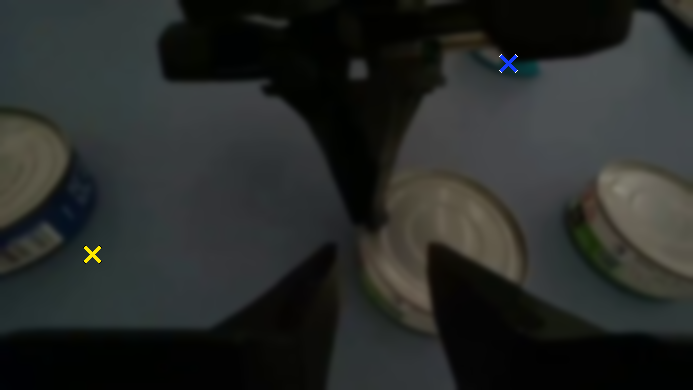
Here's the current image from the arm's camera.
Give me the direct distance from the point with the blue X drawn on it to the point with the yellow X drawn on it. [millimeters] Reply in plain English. The estimated distance from the point with the yellow X drawn on it to the point with the blue X drawn on it is 351 mm.
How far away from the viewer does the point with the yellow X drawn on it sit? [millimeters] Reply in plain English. The point with the yellow X drawn on it is at a depth of 178 mm.
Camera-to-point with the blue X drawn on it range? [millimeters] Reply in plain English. The estimated depth of the point with the blue X drawn on it from the camera is 326 mm.
